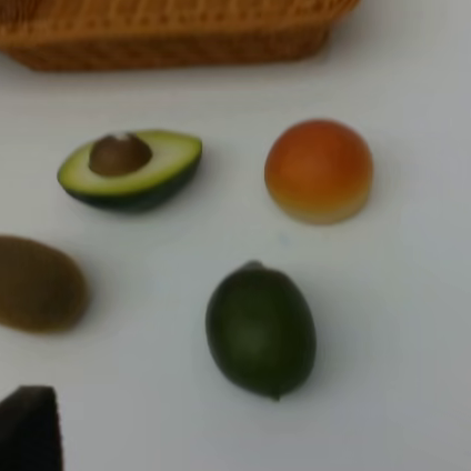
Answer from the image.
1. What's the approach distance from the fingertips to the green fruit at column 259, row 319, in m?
Roughly 0.188 m ahead of the tips.
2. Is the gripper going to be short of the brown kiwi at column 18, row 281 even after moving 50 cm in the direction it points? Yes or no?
no
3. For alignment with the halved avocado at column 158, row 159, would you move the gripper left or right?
Going by the photo, left.
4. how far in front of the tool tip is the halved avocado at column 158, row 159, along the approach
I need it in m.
About 0.306 m, forward only.
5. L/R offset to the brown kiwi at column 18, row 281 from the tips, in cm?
12.8 cm left, more or less.
